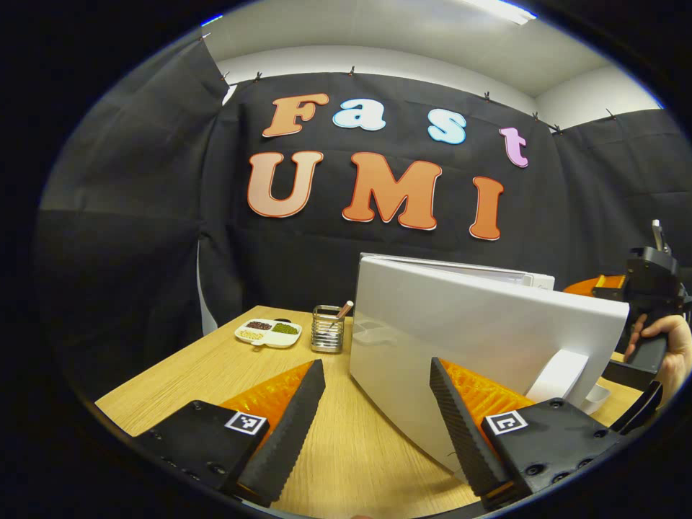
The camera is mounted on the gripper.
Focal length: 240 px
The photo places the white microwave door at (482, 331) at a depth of 150 millimeters.
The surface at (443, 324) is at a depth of 192 millimeters.
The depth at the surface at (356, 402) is 312 millimeters.
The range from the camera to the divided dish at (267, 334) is 523 millimeters.
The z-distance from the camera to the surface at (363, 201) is 859 millimeters.
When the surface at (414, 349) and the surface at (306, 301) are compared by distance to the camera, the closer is the surface at (414, 349).
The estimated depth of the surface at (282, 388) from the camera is 105 millimeters.
